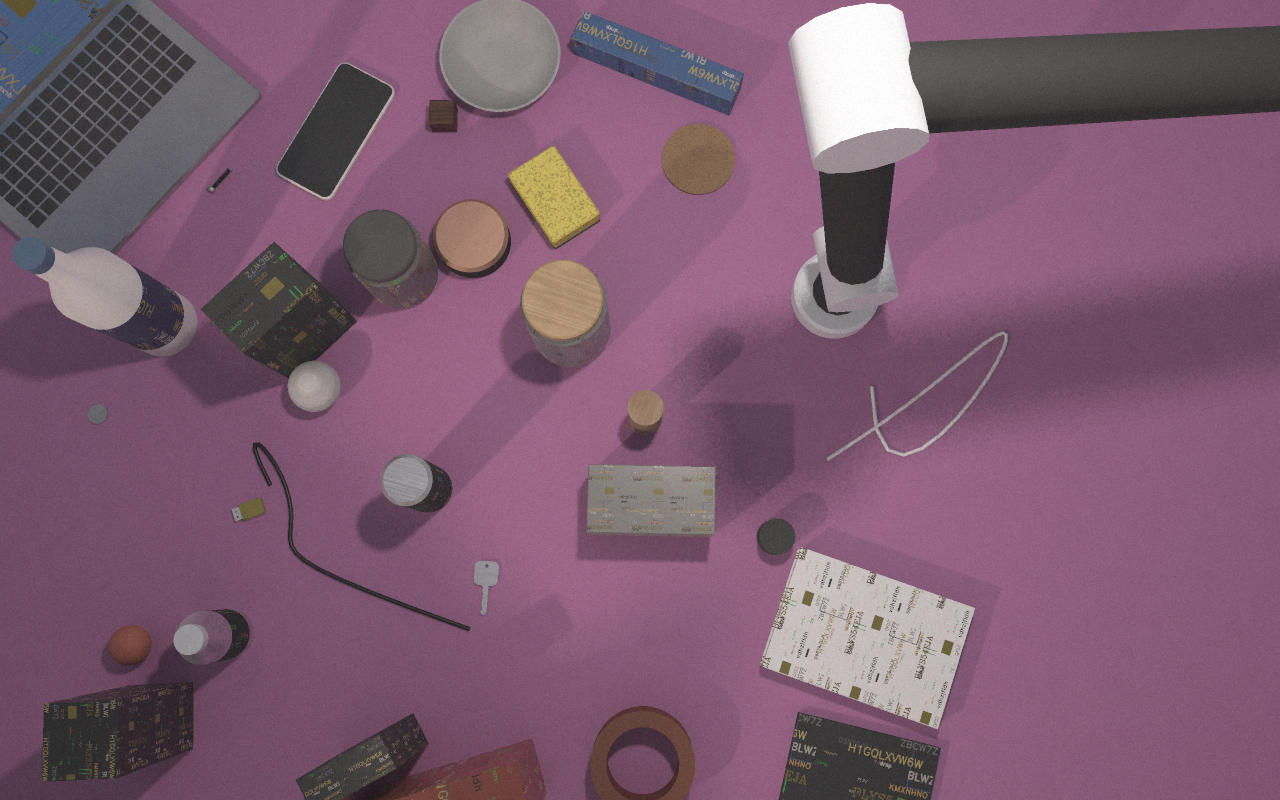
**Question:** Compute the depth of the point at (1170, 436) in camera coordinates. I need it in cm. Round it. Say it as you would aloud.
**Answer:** One hundred thirty-three centimetres.

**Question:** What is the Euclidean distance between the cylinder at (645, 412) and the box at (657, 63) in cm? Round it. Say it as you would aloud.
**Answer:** Forty-one centimetres.

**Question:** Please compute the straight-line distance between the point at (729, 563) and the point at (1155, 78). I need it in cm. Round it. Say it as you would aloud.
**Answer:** Seventy-one centimetres.

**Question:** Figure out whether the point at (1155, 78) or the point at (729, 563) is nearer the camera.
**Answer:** The point at (1155, 78).

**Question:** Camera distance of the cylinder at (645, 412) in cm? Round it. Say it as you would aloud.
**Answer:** One hundred twenty-five centimetres.

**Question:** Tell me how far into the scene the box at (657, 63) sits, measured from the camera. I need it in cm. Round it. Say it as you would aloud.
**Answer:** One hundred thirty-five centimetres.

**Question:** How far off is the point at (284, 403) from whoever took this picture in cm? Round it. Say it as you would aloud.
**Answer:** One hundred thirty-four centimetres.

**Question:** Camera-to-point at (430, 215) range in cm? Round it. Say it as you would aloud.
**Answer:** One hundred thirty-seven centimetres.

